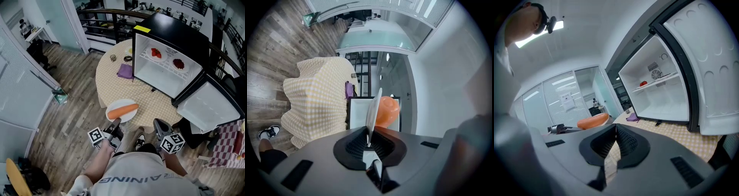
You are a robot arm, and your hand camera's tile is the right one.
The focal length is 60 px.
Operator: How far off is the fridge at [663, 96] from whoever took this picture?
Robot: 39.6 cm
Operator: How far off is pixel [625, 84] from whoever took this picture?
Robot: 44.8 cm
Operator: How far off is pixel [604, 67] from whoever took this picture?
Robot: 195.1 cm
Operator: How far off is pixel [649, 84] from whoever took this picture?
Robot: 31.6 cm
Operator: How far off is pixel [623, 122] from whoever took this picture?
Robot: 55.8 cm
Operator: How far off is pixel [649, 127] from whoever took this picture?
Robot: 32.1 cm
